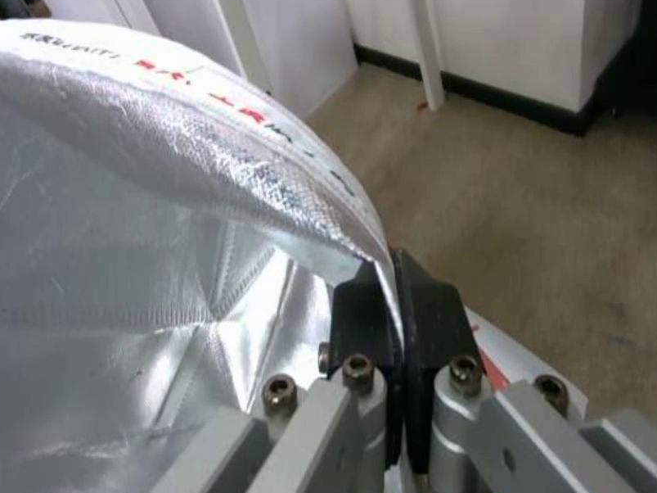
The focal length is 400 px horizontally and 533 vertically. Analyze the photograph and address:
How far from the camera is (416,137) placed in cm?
123.8

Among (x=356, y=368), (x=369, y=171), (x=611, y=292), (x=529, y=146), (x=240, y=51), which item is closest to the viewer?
(x=356, y=368)

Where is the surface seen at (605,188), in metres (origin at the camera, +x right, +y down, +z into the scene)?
(0.642, -0.100, 0.871)

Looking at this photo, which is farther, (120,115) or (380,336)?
(120,115)

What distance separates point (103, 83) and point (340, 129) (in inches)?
52.07

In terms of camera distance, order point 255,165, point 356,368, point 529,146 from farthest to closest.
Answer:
point 529,146 → point 255,165 → point 356,368

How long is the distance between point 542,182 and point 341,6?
0.904 m

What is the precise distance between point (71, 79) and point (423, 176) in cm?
106.9

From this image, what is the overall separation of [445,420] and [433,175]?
108.0cm

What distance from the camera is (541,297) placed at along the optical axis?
31.37 inches

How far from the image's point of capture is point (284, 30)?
54.68 inches

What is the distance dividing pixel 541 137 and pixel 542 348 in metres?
0.489

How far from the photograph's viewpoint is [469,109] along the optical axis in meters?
1.205

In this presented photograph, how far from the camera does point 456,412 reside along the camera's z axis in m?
0.085

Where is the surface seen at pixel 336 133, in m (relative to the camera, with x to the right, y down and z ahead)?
(0.033, -0.302, 1.423)

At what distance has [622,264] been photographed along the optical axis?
2.503ft

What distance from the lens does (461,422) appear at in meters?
0.085

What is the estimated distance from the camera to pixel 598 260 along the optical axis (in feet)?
2.590

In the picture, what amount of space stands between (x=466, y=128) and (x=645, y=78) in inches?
17.17

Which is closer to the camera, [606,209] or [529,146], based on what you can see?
[606,209]

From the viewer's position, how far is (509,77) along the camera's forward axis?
1.074 m

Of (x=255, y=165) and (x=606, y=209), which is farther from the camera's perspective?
(x=606, y=209)

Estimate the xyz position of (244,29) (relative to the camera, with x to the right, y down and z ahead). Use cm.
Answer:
(-17.8, -34.8, 86.6)
